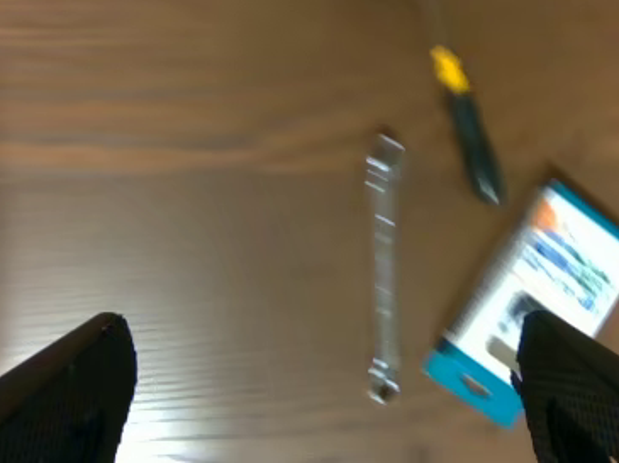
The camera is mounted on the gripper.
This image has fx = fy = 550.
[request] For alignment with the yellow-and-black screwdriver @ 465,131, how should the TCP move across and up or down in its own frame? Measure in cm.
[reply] 9.4 cm right / 6.1 cm down.
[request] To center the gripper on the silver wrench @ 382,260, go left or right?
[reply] Right.
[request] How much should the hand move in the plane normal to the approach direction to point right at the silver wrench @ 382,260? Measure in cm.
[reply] 4.1 cm right / 13.6 cm down.
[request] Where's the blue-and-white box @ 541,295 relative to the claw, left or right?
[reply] Right.
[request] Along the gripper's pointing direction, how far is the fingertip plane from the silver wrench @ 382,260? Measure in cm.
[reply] 22.1 cm.
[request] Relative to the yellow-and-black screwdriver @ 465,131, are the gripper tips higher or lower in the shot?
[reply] Lower.
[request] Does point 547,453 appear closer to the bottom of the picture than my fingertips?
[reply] Yes.
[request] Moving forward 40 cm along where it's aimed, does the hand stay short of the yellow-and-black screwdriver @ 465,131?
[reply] No.
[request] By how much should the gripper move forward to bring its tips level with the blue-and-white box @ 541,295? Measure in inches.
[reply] 8.2 in.
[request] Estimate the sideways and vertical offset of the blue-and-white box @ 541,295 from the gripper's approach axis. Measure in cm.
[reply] 14.1 cm right / 15.3 cm down.
